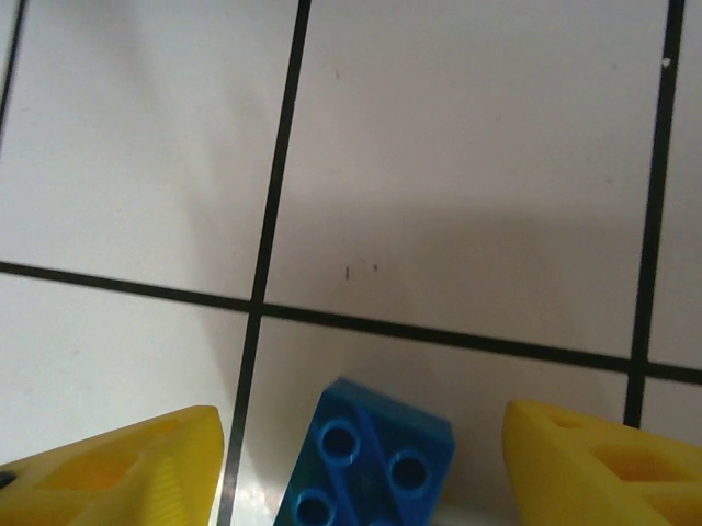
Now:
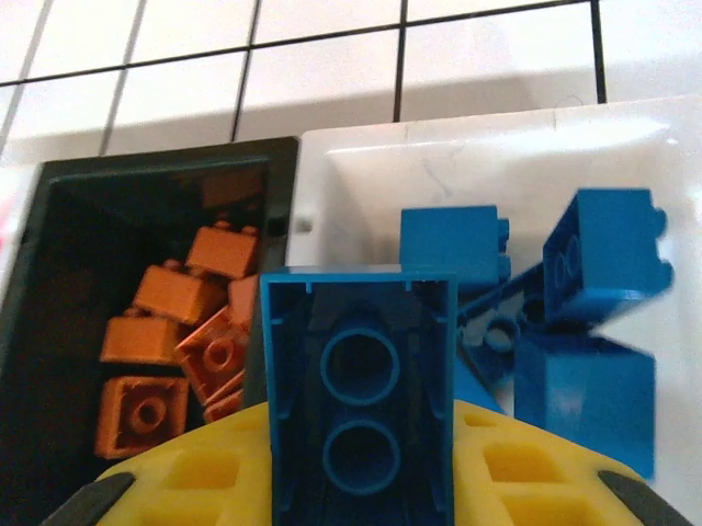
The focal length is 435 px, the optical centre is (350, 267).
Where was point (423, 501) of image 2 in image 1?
moved
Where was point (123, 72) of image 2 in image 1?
out of view
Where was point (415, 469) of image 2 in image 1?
moved
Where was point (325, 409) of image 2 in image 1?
moved
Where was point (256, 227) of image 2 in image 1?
out of view
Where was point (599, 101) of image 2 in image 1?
out of view
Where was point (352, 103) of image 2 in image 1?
out of view
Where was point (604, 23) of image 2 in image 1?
out of view
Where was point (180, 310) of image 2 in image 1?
out of view
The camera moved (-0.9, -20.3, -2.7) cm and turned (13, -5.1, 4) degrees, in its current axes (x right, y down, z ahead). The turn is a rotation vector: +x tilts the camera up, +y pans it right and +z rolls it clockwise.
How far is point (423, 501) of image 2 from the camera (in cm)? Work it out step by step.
In image 1: it moved, so can't triangulate
Depth by eye ≈ 7.9 cm
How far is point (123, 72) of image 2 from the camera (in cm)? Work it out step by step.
In image 1: out of view, so can't triangulate
Depth by eye ≈ 30.5 cm
